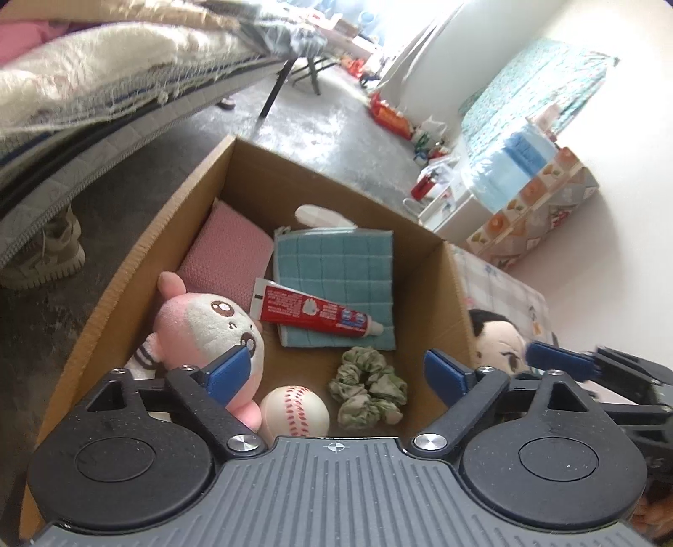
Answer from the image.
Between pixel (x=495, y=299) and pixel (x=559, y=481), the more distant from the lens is pixel (x=495, y=299).
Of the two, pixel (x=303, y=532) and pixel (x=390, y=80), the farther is pixel (x=390, y=80).
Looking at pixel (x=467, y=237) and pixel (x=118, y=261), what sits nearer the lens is pixel (x=118, y=261).
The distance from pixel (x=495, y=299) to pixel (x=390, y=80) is 2305 mm.
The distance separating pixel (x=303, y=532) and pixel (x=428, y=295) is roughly 328 mm.
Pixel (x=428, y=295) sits 345 mm from the camera.
